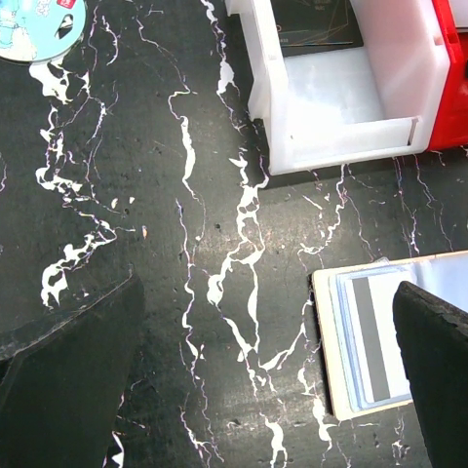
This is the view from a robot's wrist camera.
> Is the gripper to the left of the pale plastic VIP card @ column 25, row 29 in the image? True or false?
False
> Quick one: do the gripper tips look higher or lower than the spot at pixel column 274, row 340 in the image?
Higher
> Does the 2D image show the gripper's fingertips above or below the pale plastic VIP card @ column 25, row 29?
Below
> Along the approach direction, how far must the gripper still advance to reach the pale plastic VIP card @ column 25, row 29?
8.9 in
